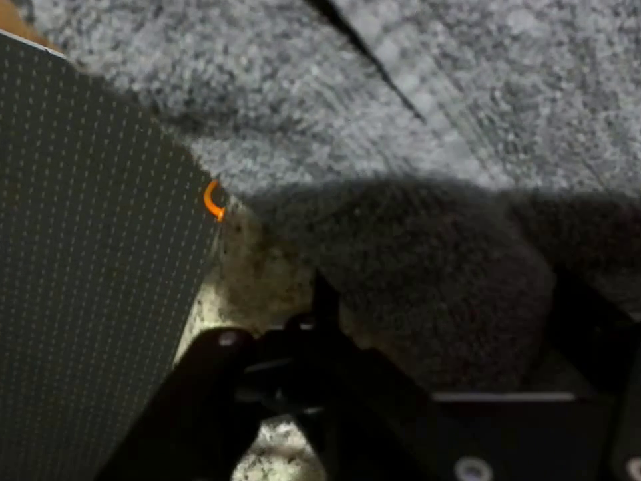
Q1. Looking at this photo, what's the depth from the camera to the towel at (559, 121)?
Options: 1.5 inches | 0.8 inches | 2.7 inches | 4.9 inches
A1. 4.9 inches

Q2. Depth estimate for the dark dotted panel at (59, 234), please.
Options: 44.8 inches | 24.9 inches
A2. 44.8 inches

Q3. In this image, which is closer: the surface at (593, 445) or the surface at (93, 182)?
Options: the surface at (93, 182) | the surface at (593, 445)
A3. the surface at (593, 445)

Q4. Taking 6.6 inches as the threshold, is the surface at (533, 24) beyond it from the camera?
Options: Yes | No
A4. No

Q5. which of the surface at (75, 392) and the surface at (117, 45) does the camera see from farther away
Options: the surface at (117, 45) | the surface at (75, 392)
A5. the surface at (75, 392)

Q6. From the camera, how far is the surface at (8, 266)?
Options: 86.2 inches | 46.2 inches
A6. 46.2 inches

